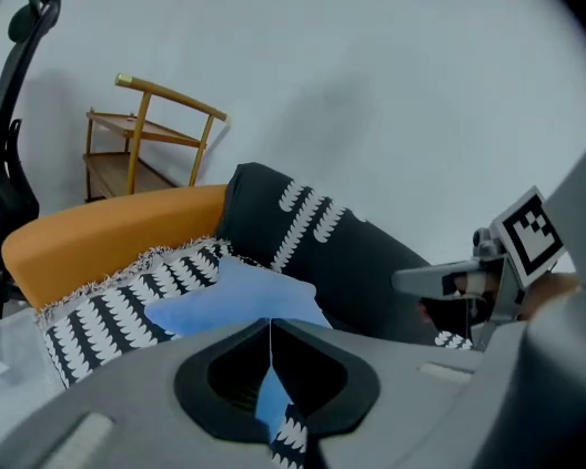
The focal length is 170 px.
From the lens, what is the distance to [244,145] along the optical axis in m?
0.53

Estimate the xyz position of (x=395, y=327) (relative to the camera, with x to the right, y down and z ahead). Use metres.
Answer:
(0.311, 0.270, 0.428)

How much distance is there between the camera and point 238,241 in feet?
1.68

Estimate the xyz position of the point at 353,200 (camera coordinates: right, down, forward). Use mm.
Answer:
(173, -97, 468)

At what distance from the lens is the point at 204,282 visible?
32.6cm

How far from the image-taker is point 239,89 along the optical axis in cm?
47.0

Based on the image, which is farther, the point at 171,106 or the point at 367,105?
the point at 171,106

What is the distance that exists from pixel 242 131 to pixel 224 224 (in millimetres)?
338

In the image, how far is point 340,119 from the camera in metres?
0.42

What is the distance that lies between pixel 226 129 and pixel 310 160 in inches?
13.44

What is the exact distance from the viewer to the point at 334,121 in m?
0.42

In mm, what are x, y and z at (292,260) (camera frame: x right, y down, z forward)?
(-1, 74, 482)

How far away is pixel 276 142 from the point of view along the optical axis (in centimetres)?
49.6

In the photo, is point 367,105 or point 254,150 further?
point 254,150

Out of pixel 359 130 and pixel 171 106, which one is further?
pixel 171 106

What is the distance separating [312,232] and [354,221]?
0.12 meters

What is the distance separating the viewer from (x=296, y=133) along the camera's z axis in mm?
468

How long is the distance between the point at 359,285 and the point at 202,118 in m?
0.83

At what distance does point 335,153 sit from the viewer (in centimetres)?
45.2

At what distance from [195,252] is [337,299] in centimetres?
41.4

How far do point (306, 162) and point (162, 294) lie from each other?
0.50m
